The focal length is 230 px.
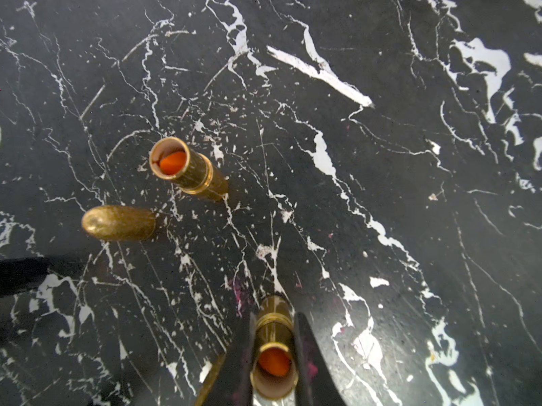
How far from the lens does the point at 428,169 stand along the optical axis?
0.453 ft

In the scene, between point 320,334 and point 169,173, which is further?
point 320,334

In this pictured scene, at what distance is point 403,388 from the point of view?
126mm

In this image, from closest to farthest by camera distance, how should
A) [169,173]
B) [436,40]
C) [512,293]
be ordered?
[169,173], [512,293], [436,40]

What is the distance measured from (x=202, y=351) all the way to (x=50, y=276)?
10.7 cm

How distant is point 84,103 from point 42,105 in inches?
1.19

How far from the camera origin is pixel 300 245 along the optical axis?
13.9cm

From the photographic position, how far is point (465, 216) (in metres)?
0.133

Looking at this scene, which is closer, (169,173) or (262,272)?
(169,173)

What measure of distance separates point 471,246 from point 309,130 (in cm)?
11.7

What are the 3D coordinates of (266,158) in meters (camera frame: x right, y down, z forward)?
(-0.003, -0.027, 0.147)

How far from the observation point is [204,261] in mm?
143

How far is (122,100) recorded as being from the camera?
15.9 centimetres

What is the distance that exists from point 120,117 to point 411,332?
0.223 meters

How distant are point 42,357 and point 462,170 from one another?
27.8 cm

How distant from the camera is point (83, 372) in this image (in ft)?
0.461

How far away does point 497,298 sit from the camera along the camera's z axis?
0.416 ft

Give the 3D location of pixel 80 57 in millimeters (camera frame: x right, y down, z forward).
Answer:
(-136, -98, 165)

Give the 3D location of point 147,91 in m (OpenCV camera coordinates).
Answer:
(-0.085, -0.072, 0.159)

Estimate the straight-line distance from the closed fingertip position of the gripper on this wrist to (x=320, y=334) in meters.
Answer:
0.050

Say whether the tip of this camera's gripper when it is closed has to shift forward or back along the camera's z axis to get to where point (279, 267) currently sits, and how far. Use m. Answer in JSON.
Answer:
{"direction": "forward", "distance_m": 0.042}

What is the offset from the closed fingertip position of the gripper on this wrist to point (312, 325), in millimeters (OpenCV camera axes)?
(21, 19, 37)

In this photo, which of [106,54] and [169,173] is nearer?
[169,173]

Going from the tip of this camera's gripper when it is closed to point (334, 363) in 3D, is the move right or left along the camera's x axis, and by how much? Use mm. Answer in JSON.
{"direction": "right", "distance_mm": 33}

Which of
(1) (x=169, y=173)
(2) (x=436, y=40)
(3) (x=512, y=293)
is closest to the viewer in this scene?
(1) (x=169, y=173)

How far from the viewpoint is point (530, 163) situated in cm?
13.3

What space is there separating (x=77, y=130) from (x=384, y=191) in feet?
0.684
